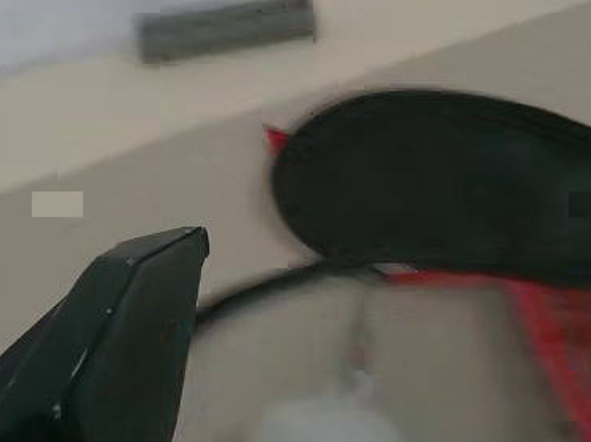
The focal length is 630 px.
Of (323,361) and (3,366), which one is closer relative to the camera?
(3,366)

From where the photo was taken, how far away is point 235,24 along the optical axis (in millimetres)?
567

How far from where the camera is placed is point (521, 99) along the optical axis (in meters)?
0.430

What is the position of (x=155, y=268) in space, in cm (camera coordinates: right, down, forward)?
(-1.8, 0.6, 8.4)

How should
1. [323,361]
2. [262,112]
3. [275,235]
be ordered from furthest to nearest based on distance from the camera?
[262,112], [275,235], [323,361]

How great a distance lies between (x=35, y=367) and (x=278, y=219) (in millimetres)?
300

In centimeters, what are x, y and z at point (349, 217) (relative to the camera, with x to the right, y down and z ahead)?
(2.9, -0.2, 34.3)

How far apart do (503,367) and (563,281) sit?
0.053m

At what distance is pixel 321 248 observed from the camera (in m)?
0.330

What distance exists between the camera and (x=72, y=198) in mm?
419

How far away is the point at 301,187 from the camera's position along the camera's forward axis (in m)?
0.375

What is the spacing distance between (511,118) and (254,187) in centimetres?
17.0

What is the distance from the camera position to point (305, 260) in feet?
1.090

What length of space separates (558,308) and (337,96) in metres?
0.264

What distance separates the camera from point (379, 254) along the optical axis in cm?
31.5

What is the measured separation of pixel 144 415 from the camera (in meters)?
0.078

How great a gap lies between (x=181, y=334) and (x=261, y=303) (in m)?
0.218

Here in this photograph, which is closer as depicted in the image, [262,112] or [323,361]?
[323,361]

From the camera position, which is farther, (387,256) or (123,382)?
(387,256)

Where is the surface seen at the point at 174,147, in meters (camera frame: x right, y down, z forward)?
(-0.083, -0.052, 0.451)

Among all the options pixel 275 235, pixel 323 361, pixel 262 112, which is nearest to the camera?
pixel 323 361

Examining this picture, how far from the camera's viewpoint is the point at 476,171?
35.7 cm

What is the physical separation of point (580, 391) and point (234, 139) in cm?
29.1
